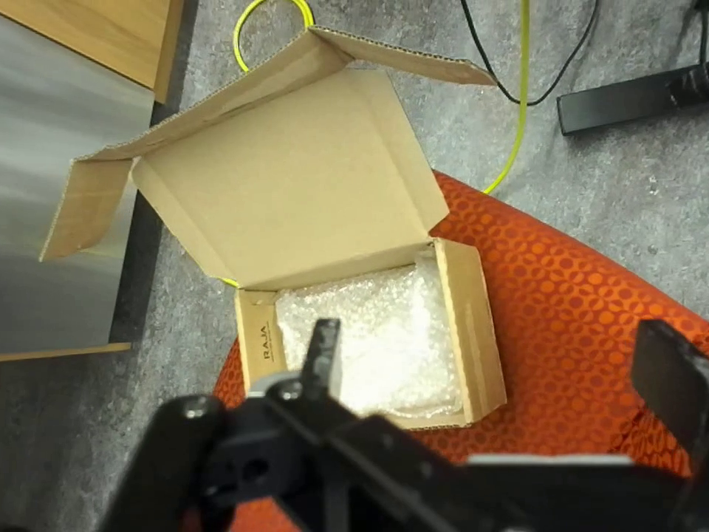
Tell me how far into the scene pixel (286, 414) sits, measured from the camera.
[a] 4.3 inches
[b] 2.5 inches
a
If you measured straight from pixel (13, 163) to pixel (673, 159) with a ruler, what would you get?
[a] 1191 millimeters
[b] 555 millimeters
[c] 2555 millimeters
a
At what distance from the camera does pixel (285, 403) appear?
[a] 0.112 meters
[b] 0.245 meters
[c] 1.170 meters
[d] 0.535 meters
a
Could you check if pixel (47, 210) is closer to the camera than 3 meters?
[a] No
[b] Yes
b
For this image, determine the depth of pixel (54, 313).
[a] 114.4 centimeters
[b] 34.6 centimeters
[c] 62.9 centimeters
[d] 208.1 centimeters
a
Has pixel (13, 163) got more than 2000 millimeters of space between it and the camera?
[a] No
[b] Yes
a
